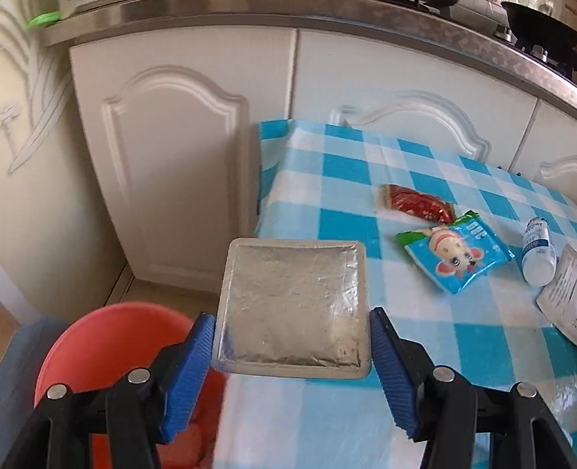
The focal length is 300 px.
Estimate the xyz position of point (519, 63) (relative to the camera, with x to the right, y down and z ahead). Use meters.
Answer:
(0.337, -0.253, 0.288)

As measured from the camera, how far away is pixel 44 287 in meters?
0.489

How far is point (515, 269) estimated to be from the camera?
25.3cm

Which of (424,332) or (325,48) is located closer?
(424,332)

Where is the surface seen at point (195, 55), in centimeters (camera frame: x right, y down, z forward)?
(-13.9, -26.6, 37.4)

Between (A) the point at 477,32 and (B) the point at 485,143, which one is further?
(B) the point at 485,143

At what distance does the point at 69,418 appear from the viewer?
50 mm

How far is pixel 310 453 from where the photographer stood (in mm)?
133

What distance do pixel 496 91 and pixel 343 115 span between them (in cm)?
26.0

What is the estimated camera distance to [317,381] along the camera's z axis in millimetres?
165

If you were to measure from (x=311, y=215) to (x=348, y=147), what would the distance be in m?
0.159

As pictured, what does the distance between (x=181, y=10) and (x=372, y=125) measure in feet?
1.093

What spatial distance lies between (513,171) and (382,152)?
0.969 feet

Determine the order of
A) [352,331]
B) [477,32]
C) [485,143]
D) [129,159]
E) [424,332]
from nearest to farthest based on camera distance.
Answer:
[352,331] → [424,332] → [477,32] → [485,143] → [129,159]

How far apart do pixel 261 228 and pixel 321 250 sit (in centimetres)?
13.8

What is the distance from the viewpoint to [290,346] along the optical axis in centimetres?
10.7

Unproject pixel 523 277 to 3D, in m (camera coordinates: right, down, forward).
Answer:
(0.249, 0.045, 0.245)

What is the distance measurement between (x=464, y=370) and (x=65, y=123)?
2.481ft

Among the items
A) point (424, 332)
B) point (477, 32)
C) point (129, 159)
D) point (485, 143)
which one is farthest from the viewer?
point (129, 159)

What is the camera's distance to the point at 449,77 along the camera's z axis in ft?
1.168

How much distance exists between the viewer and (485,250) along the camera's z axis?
248 mm

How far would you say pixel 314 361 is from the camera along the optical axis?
0.102 meters

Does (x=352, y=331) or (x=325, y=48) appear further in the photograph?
(x=325, y=48)
